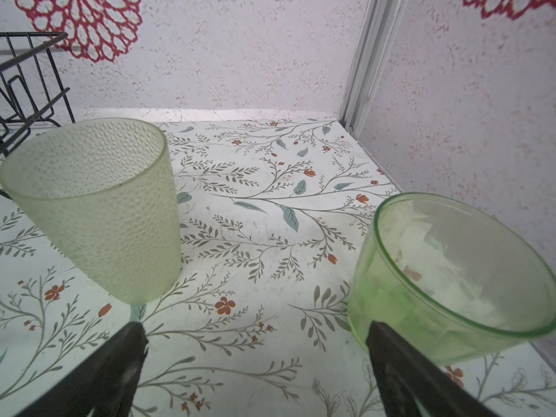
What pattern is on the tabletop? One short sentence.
It has a print of leafy vines with small orange-red flowers.
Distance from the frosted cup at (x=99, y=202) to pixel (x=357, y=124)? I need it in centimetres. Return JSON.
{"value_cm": 48.9}
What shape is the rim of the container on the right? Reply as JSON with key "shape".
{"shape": "round"}
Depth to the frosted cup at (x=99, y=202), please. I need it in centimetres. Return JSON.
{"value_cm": 10.0}
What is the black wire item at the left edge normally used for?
Holding or storing things
